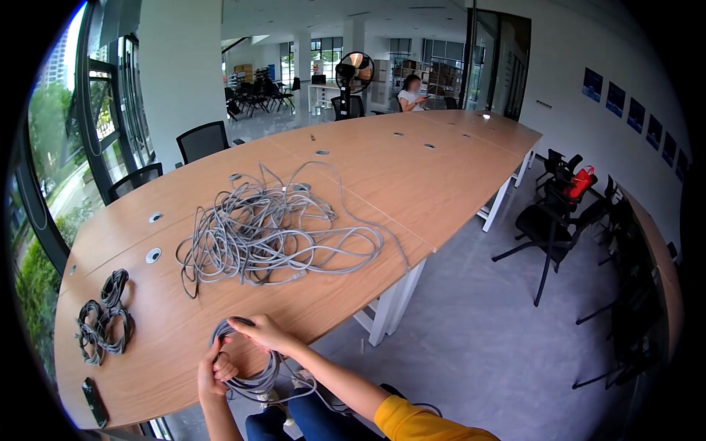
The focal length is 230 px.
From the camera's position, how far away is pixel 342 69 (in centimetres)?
165.1

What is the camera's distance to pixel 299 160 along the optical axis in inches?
39.76

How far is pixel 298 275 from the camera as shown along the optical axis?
1.612 feet

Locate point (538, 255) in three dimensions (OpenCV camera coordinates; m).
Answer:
(1.804, 0.340, 1.652)

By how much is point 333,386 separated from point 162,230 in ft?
2.386

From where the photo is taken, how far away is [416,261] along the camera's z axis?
55.5 cm

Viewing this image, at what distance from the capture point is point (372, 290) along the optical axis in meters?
0.479

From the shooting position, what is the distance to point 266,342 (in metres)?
0.315

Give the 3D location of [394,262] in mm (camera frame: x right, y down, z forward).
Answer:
(98, 100, 536)

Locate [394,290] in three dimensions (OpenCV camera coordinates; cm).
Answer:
(14.1, 24.3, 75.6)

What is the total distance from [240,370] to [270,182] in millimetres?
620

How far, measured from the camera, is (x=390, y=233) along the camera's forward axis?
61.6cm

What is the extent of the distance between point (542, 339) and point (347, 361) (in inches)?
50.10

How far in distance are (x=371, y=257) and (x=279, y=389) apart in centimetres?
79.1

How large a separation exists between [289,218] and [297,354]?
39.4 centimetres

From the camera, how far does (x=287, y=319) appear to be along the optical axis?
405 millimetres

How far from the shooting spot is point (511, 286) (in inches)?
54.05
